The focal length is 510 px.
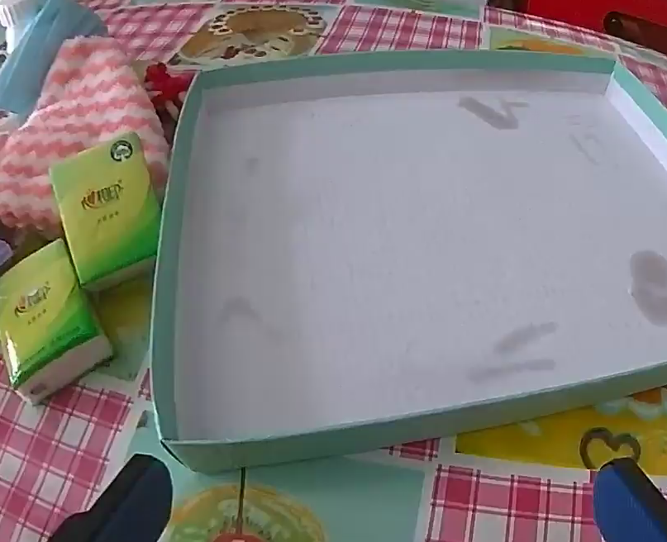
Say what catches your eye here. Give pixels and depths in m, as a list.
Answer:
- empty shallow teal-rimmed box [452,240]: 0.236 m
- pink-and-white zigzag cloth [80,116]: 0.268 m
- blue face mask [39,54]: 0.278 m

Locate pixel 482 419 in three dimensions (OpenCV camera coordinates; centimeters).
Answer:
(5.1, 5.1, 16.3)

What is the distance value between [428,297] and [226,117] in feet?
0.588

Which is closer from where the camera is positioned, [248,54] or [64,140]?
[64,140]

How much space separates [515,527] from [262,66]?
0.920ft

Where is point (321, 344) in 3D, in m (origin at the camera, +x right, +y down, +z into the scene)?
(-0.005, 0.029, 0.204)

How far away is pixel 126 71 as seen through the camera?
0.921 feet

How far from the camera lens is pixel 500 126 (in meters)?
0.295

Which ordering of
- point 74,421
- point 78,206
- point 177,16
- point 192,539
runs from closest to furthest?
point 192,539
point 74,421
point 78,206
point 177,16

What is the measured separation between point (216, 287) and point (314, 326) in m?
0.050

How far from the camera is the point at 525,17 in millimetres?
413

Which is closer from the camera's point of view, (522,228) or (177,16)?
(522,228)

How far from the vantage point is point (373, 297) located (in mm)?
217

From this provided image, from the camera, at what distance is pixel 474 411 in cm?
15.8

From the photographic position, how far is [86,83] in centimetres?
28.2

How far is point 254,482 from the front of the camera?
0.561ft

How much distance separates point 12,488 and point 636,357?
275mm

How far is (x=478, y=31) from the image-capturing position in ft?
1.263
